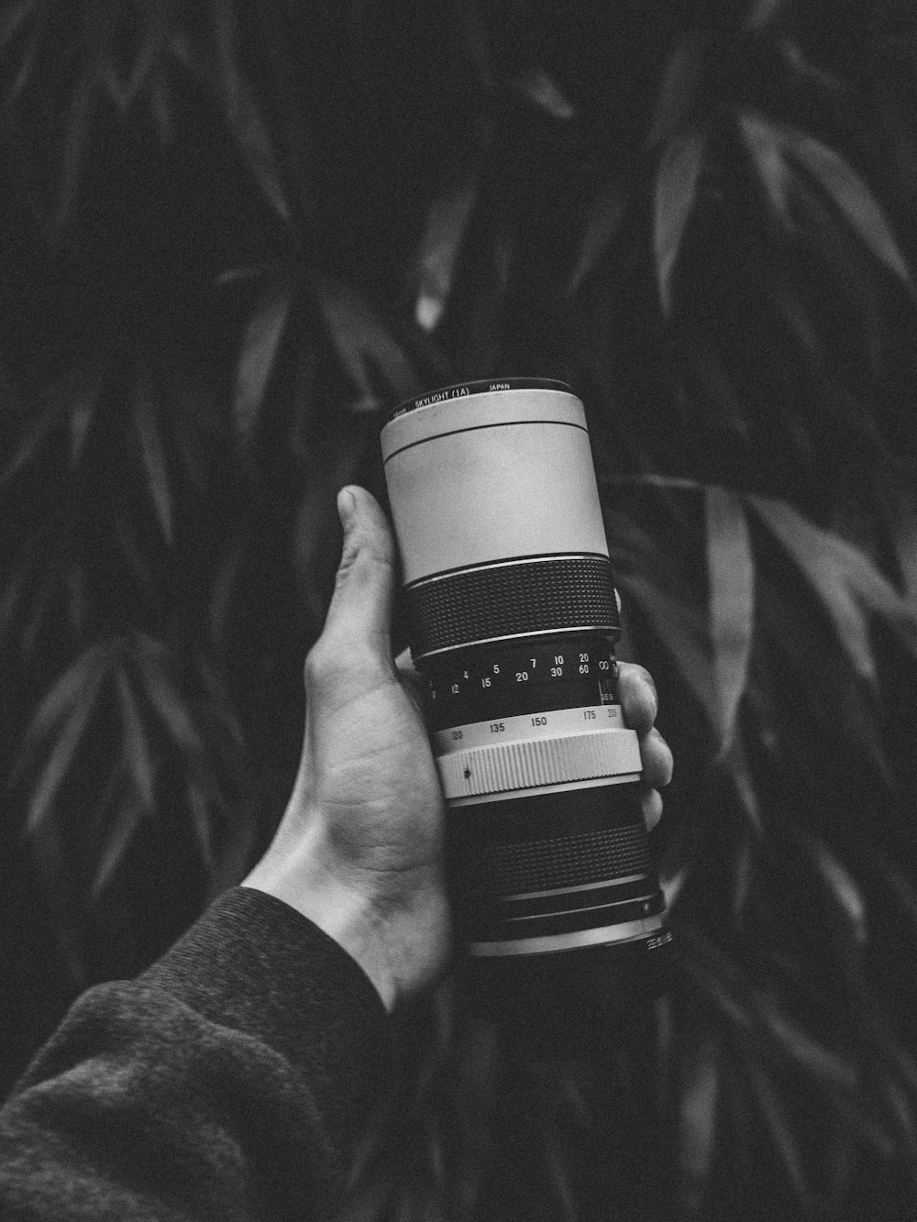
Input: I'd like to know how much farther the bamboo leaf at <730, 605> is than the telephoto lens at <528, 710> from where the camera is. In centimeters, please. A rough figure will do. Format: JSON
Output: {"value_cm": 13}
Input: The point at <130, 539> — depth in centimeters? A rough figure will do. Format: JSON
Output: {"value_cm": 73}
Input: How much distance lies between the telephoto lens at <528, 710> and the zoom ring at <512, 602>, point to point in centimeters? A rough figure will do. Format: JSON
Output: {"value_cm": 3}
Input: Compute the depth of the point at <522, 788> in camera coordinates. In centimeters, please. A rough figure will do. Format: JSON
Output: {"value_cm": 51}
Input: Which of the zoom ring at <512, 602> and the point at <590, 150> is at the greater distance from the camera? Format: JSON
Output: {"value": "point at <590, 150>"}
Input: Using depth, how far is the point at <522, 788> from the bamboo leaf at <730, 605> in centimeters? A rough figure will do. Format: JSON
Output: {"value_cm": 17}
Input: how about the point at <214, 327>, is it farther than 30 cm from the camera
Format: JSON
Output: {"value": true}
